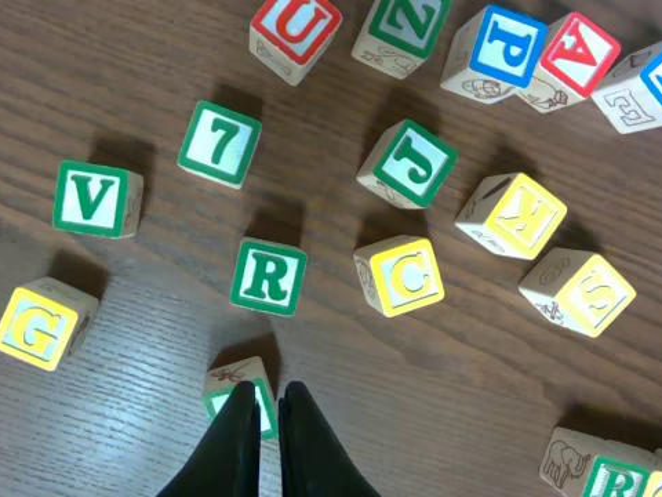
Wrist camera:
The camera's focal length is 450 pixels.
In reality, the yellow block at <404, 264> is 2.9 centimetres wide.
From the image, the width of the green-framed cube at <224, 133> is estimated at 3.0 centimetres.
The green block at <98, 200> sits 19.2 centimetres from the camera.
